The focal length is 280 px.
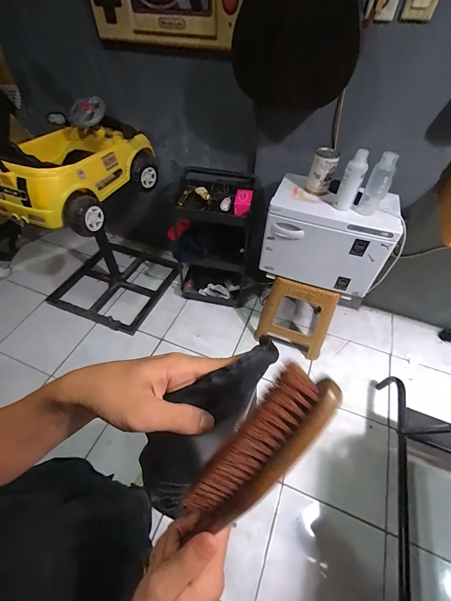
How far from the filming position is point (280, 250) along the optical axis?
1120 millimetres

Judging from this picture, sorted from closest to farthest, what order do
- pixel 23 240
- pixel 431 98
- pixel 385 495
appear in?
pixel 431 98
pixel 385 495
pixel 23 240

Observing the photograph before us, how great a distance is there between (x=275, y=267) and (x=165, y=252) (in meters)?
1.014

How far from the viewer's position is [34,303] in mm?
1635

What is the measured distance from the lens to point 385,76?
920 millimetres

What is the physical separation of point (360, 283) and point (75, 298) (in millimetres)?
1566

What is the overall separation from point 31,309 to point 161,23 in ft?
5.016

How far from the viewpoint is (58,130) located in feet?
4.084

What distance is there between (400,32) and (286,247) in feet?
2.341

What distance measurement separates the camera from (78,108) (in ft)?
3.934

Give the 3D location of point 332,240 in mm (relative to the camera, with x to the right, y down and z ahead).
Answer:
(388, -216, 996)

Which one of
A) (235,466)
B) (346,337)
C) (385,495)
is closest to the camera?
(235,466)

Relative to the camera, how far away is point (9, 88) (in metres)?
1.348

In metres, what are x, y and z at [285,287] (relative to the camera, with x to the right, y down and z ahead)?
(0.268, -0.058, 1.235)

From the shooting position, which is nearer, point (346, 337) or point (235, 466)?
point (235, 466)

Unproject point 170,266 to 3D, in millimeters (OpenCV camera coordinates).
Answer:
(-380, -235, 1898)

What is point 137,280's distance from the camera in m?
1.810

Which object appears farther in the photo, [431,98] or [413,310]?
[413,310]

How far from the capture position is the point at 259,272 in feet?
5.176

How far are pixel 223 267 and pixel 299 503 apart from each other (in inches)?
43.19

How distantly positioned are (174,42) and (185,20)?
9.7 centimetres

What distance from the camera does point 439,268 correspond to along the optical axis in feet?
4.356

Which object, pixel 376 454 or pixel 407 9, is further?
pixel 376 454
